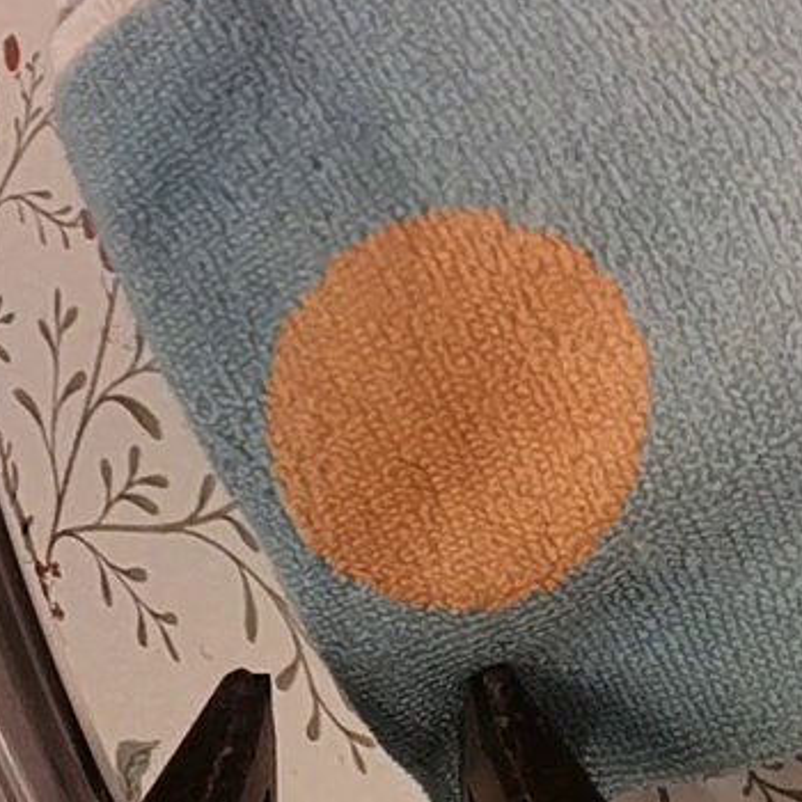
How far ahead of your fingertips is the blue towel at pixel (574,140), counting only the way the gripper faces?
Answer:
1.6 centimetres
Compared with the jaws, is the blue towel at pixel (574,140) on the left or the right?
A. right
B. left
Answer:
A
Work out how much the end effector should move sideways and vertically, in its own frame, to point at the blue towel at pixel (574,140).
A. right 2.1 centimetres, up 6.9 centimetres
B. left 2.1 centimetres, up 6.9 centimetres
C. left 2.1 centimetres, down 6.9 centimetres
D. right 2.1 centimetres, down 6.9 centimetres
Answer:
A
